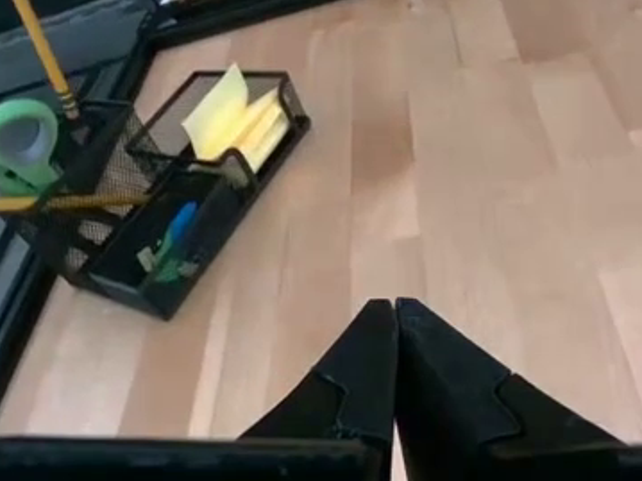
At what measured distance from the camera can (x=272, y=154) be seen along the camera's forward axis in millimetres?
463

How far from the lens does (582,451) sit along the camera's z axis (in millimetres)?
39

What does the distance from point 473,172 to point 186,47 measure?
417 millimetres

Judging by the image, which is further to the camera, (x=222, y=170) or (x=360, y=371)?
(x=222, y=170)

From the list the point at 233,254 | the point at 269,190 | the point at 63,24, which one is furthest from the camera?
the point at 63,24

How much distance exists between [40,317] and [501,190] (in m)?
0.341

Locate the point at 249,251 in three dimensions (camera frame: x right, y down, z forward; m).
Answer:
(-0.050, 0.007, 0.410)

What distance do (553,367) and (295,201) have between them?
21.7 centimetres

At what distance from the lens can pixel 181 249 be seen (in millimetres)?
394

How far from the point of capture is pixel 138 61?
2.128ft

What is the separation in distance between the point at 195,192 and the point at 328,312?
14.4cm

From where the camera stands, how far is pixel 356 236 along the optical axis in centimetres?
38.6

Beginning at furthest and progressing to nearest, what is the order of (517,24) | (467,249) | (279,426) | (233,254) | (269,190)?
(517,24)
(269,190)
(233,254)
(467,249)
(279,426)

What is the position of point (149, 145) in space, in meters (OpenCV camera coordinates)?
(-0.128, -0.071, 0.434)

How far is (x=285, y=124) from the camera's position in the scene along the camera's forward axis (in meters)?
0.466

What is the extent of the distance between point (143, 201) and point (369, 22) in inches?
11.67

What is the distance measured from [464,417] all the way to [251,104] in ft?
1.388

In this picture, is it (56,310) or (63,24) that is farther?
(63,24)

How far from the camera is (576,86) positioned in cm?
41.3

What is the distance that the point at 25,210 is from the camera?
1.145 ft

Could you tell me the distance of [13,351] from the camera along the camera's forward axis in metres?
0.409

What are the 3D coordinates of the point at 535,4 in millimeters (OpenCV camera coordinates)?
(191, -210, 501)

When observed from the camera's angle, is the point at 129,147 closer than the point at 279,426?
No
